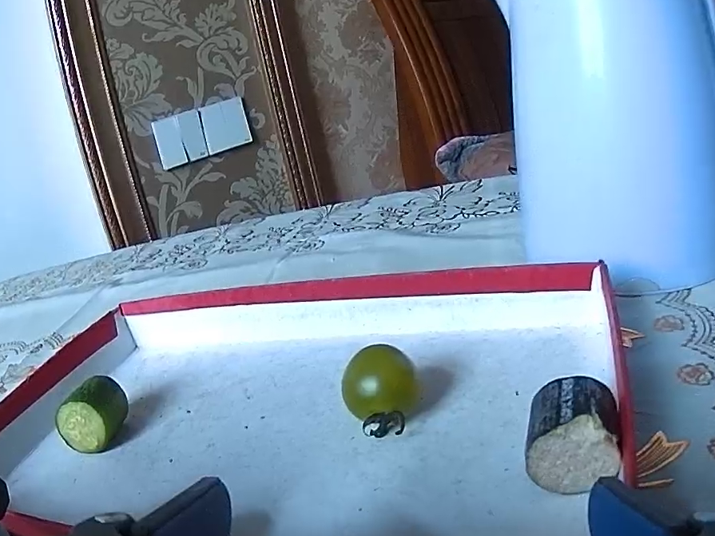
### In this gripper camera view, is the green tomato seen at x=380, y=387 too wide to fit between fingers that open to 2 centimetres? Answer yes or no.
yes

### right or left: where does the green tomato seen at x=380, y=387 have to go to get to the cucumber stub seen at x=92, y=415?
left

